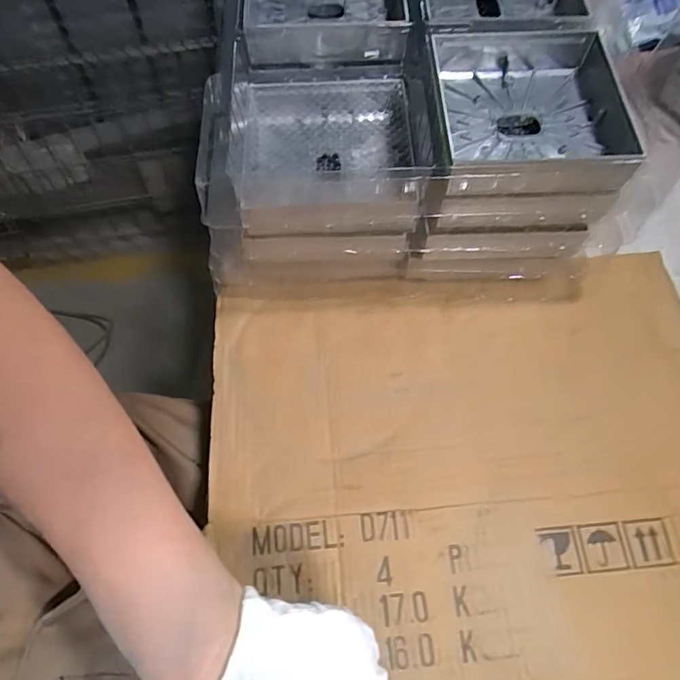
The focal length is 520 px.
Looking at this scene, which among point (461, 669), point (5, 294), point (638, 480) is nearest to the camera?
point (5, 294)

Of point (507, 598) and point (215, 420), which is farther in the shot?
point (215, 420)

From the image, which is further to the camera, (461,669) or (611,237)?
(611,237)

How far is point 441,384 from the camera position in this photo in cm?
44.1

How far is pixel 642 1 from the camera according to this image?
0.656 meters

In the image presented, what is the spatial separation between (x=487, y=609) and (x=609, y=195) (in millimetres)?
313

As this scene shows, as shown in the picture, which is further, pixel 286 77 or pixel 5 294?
pixel 286 77

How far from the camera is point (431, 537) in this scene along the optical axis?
0.385 m

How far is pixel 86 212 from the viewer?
1.251 meters

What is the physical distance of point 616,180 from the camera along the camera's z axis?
1.223ft

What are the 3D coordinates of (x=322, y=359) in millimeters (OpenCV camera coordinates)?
(-15, 17, 446)

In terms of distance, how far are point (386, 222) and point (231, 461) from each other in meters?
0.225

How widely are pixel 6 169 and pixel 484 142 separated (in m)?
1.088

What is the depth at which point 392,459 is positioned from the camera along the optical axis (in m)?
0.413

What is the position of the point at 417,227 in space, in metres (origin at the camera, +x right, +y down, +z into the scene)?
(0.061, -0.089, 0.409)

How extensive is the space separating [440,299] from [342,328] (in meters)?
0.096

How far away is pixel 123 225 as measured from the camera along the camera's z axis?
4.201 ft

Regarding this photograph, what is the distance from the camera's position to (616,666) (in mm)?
353

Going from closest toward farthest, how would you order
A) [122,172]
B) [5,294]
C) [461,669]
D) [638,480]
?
[5,294], [461,669], [638,480], [122,172]

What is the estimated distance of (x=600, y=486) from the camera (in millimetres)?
402

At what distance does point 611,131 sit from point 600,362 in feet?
0.621

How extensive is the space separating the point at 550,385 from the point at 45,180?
1130mm

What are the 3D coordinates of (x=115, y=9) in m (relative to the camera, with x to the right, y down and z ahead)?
(-0.445, -0.654, 1.023)
